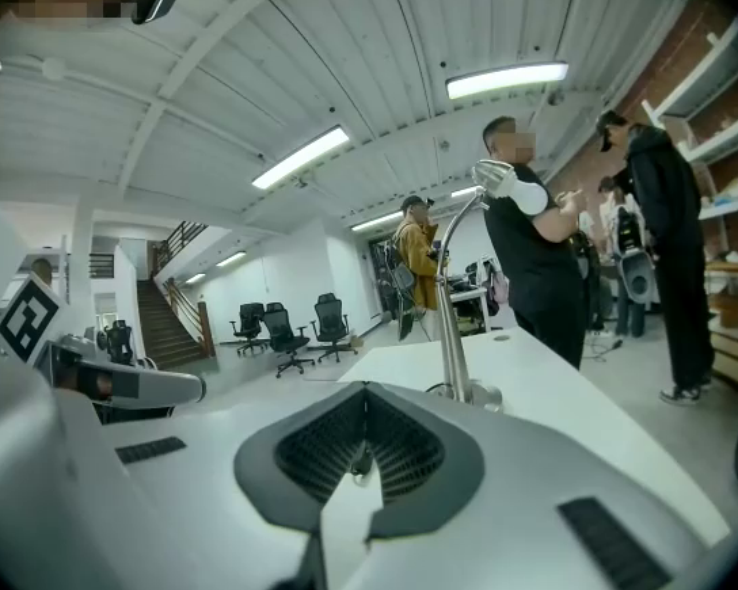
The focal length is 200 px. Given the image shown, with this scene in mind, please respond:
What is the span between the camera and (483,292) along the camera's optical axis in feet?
7.56

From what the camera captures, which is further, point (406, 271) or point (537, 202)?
point (406, 271)

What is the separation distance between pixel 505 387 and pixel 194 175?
3.51 metres

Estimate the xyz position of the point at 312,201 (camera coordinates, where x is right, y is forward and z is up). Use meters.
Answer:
(-1.061, 3.559, 1.766)

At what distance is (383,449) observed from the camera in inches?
3.32

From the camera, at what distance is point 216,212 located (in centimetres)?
283.1

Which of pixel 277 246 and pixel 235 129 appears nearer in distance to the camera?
pixel 235 129

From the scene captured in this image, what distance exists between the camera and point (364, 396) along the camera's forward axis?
0.325 feet

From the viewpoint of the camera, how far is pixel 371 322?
5397 mm

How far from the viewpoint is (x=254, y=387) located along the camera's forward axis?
8.655ft

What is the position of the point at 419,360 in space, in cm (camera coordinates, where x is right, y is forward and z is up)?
(17.2, 66.5, -22.0)

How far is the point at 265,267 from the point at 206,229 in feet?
5.33

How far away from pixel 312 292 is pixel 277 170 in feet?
8.87

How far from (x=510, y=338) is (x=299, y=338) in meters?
3.28

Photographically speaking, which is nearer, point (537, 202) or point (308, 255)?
point (537, 202)

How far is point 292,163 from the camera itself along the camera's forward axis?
1.83 m

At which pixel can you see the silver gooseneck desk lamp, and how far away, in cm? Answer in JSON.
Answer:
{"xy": [452, 349], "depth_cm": 30.7}

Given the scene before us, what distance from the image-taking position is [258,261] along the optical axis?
4.56 meters
